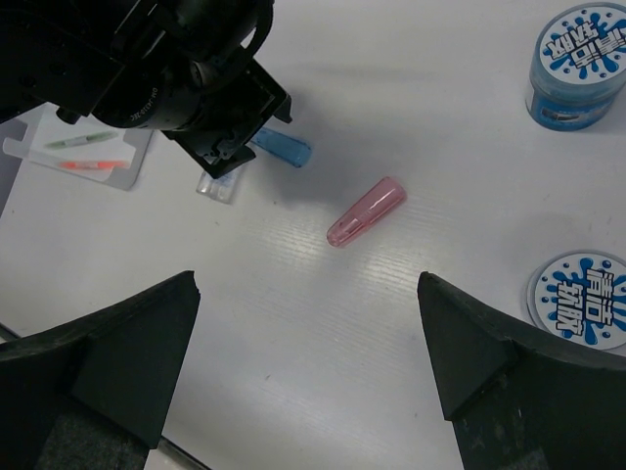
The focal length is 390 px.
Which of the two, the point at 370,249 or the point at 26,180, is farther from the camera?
the point at 26,180

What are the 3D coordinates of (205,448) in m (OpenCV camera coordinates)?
(-0.119, 0.222, 0.390)

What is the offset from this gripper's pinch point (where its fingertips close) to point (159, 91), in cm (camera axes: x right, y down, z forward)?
(-8.6, -9.9, 6.7)

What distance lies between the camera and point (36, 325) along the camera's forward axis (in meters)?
0.532

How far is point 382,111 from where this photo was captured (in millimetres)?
385

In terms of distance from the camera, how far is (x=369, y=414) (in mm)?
334

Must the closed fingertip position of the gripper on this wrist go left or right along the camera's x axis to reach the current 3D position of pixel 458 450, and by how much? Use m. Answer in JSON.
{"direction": "right", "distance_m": 0.043}

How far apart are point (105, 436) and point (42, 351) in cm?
2.8

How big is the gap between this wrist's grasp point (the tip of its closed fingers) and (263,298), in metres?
0.258

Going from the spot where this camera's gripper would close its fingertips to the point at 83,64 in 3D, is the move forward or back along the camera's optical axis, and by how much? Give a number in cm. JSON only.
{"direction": "forward", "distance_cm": 2.6}

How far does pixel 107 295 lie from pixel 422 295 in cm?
46.9

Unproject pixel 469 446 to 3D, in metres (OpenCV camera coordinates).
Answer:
(0.038, 0.054, 0.096)

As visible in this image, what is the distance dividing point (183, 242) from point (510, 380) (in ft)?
1.408

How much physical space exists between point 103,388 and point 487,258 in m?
0.301

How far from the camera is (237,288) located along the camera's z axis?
1.352ft

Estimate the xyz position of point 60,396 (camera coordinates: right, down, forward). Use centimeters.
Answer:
(-5.0, 3.1, 7.2)

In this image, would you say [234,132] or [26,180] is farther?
[26,180]

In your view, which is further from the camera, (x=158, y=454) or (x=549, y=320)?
(x=158, y=454)

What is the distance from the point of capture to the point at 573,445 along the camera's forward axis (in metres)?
0.060

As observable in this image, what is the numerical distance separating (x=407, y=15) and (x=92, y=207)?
0.472 m

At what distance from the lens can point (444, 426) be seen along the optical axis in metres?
0.309

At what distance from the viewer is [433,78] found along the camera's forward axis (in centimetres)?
37.0

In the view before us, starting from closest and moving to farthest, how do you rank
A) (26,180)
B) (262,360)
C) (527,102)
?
(527,102)
(262,360)
(26,180)

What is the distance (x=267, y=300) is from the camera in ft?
1.296

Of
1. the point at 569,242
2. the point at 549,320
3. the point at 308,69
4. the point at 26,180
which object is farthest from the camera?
the point at 26,180

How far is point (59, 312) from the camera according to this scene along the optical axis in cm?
51.8

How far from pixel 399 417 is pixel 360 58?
0.353 meters
